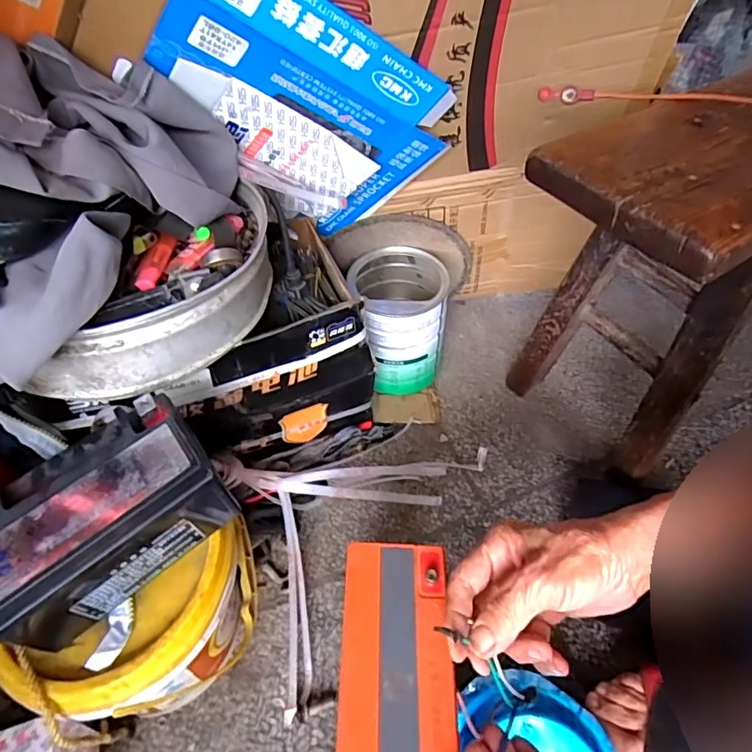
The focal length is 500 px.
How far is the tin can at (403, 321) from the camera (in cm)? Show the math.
Endpoints: (397, 246), (397, 396)
True size: about 20.4 cm
Size in the image = 396 - 246 = 150 px
Distance = focal length * true size / size in the image = 500 * 20.4 / 150 = 68.0 cm
